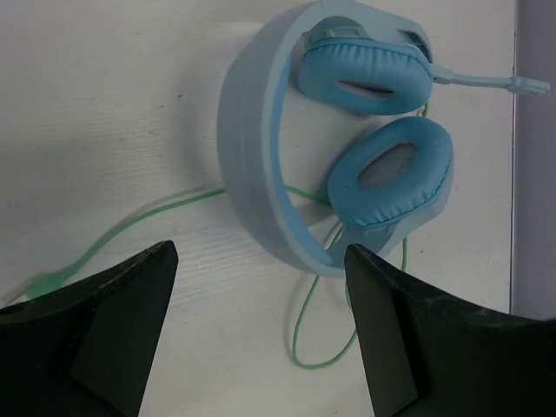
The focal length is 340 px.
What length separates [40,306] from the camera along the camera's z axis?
7.9 cm

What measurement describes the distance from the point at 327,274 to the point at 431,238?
233mm

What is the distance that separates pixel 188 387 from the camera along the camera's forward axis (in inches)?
10.92

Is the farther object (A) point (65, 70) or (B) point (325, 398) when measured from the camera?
(B) point (325, 398)

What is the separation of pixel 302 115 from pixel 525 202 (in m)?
0.431

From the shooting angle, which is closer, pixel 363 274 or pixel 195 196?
pixel 363 274

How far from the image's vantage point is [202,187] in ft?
0.858

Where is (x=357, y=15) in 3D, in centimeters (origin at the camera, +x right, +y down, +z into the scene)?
(5.3, -12.0, 20.7)

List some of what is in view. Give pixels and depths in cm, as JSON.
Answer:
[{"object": "slim boom microphone", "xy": [495, 82], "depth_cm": 28.2}]

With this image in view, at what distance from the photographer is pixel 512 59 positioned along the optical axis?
438 mm

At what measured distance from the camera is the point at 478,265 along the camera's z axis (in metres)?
0.460

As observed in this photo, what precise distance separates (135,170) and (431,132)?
223mm

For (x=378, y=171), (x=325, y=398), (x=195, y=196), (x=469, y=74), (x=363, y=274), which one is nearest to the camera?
(x=363, y=274)

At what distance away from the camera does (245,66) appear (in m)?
0.189

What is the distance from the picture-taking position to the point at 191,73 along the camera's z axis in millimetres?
246

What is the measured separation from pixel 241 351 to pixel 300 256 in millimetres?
139

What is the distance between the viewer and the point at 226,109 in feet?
0.641

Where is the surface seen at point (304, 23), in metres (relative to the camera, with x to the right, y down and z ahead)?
(0.018, -0.102, 0.183)
